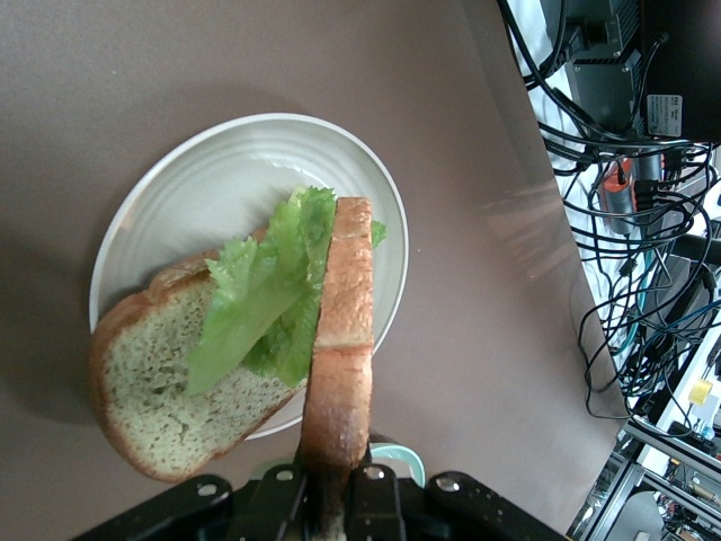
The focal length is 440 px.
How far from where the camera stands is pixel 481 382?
1.718 feet

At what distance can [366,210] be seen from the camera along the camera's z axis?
0.18m

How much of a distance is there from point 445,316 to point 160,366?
0.28 meters

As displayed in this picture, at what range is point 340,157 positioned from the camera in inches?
10.48

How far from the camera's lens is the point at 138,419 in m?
0.21

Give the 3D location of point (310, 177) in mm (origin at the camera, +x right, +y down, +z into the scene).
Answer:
(-33, -59, 266)

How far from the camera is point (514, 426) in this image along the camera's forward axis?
640 millimetres

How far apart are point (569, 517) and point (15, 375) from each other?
1242 mm

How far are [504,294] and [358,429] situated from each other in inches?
15.82

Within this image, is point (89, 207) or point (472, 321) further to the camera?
point (472, 321)

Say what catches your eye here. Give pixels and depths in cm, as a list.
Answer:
- lettuce (265, 298): 20.7 cm

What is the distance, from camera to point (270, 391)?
0.861 feet

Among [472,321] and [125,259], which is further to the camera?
[472,321]

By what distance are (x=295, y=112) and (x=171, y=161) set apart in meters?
0.09

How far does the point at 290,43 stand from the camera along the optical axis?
0.789 ft

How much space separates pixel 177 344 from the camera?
210mm

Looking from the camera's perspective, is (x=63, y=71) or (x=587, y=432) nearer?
(x=63, y=71)

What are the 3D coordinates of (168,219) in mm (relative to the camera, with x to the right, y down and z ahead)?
(-99, -28, 220)
